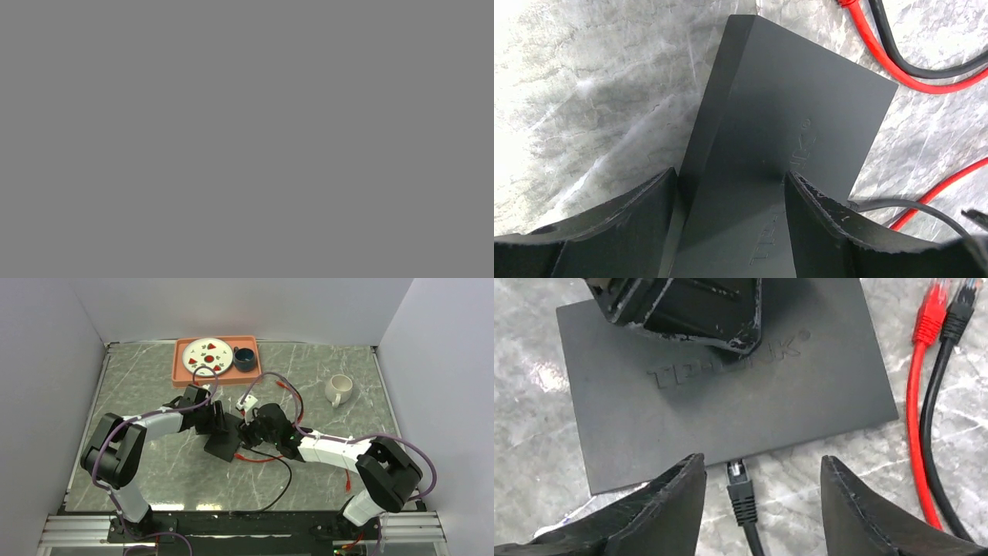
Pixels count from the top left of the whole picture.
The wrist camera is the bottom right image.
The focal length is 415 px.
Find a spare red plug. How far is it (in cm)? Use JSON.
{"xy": [934, 306], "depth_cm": 23.0}
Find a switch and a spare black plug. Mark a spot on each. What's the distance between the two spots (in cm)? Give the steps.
Switch: at (837, 364), depth ≈ 21.1 cm
Spare black plug: at (961, 302), depth ≈ 23.2 cm
Difference across the image ≈ 8.2 cm
Depth difference = 23.2 - 21.1 = 2.1 cm
Straight-line distance = √(difference across the image² + depth difference²) = √(8.2² + 2.1²) = 8.5 cm
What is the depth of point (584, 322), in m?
0.212
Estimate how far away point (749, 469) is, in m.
0.229
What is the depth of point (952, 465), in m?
0.229
